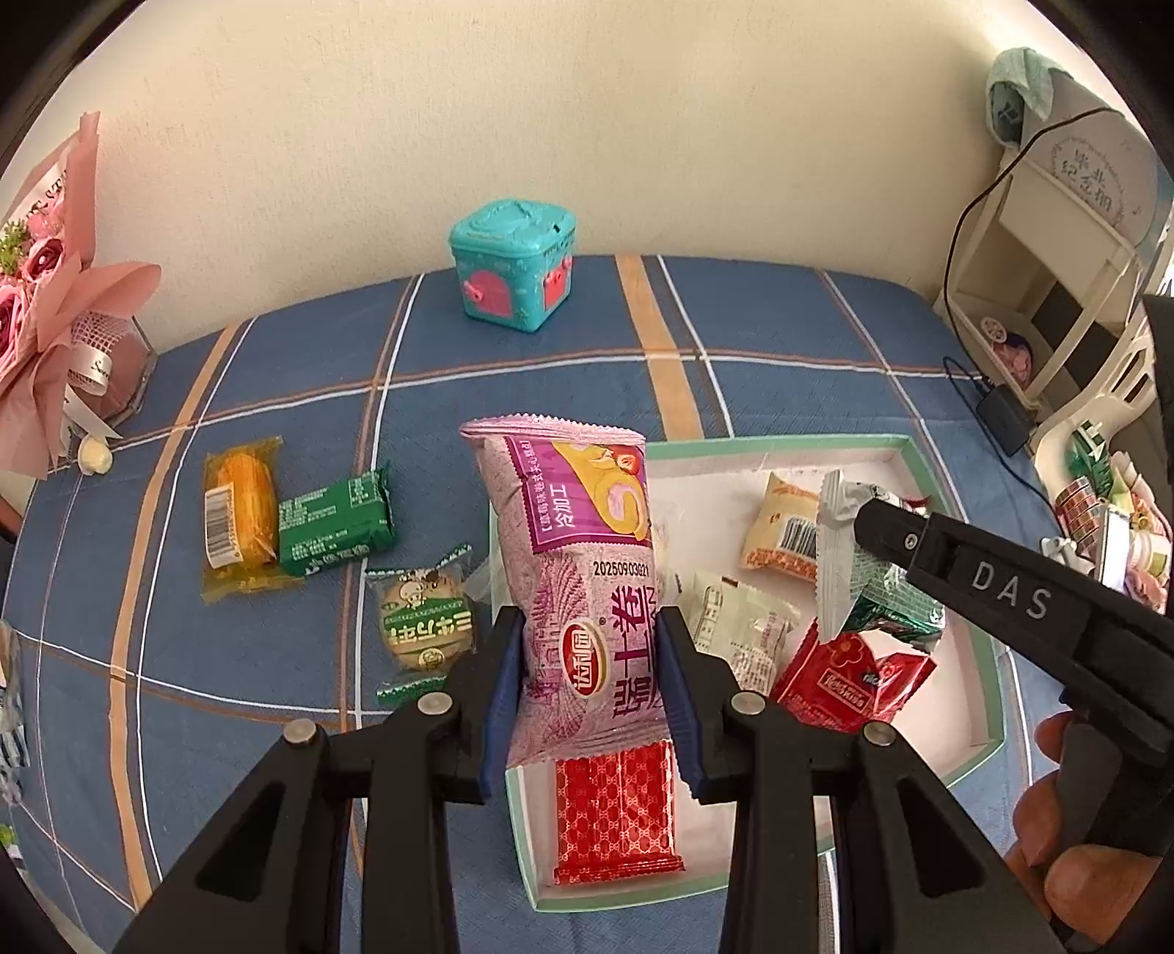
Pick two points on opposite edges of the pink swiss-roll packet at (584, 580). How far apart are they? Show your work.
Real size ≈ 3.8 cm
Endpoints: (510, 591), (654, 570)
Size in the image = sqrt((654 - 510)^2 + (591 - 570)^2) = 146 px
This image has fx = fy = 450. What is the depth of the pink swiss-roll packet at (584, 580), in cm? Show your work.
Distance = focal length * real size / size in the image = 450 * 3.8 / 146 = 11.7 cm
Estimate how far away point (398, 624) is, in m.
0.207
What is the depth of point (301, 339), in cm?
33.7
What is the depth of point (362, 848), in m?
0.162
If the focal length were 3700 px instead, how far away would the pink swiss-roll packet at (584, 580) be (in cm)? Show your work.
Distance = focal length * real size / size in the image = 3700 * 3.8 / 146 = 96.3 cm
